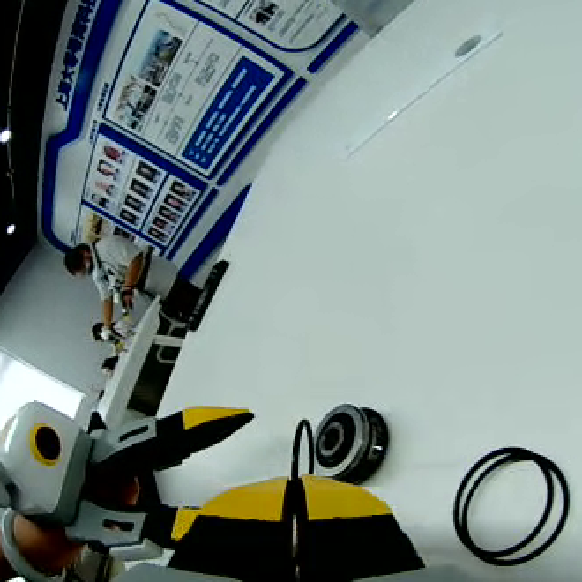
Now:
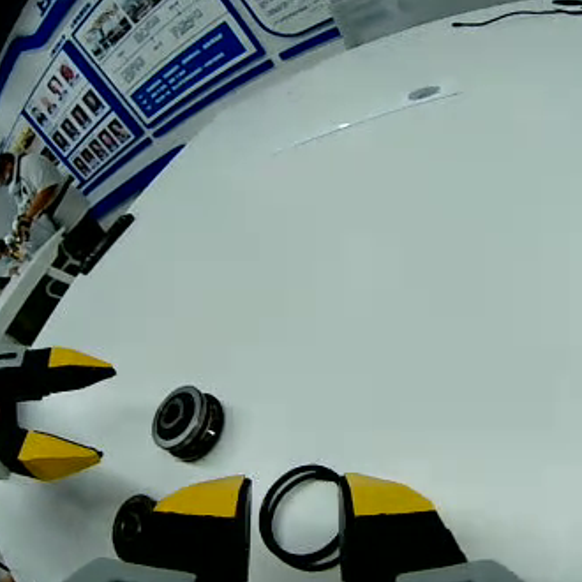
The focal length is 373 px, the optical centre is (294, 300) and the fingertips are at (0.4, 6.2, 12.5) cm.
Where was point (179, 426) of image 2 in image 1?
[342, 449]
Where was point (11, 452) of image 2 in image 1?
[162, 532]
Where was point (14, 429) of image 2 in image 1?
[162, 507]
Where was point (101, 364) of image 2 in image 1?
[237, 411]
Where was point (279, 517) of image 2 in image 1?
[474, 511]
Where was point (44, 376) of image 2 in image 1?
[182, 441]
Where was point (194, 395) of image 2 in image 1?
[352, 413]
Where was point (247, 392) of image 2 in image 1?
[405, 394]
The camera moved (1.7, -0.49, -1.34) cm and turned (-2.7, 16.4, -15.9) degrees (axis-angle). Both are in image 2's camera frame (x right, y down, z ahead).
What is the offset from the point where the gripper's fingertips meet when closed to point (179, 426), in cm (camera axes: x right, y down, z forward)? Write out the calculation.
Same point in image 1: (342, 449)
Lens distortion: too large to triangulate
Depth by eye ≈ 19.1 cm
Right of the camera ≈ -6.4 cm
Down from the camera ≈ 6.9 cm
Offset = (right, down, depth) - fingertips = (-6.4, 6.9, 19.1) - (0.4, 6.2, 12.5) = (-6.8, 0.7, 6.6) cm
Between the fingers? no
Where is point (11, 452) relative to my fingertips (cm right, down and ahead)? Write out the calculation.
Same point in image 1: (162, 532)
Lens distortion: too large to triangulate
Depth by eye ≈ 15.2 cm
Right of the camera ≈ -15.9 cm
Down from the camera ≈ 8.5 cm
Offset = (right, down, depth) - fingertips = (-15.9, 8.5, 15.2) - (0.4, 6.2, 12.5) = (-16.3, 2.3, 2.7) cm
Between the fingers? no
